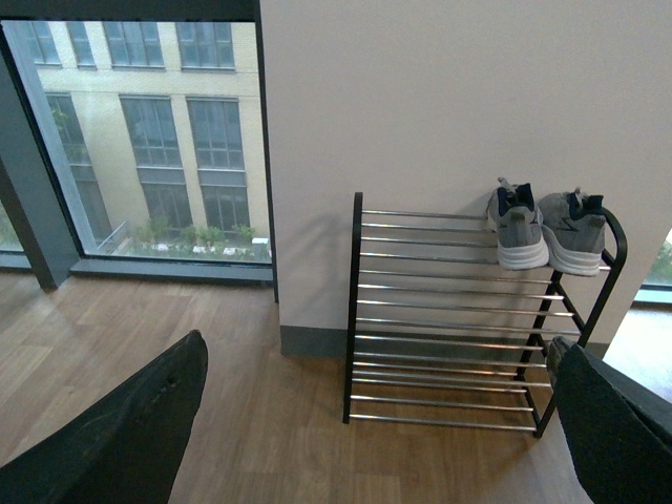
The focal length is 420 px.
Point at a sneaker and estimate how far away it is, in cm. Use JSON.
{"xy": [515, 215], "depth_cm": 70.7}
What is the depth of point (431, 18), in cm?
69.5
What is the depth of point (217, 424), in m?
1.020
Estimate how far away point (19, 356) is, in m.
1.258
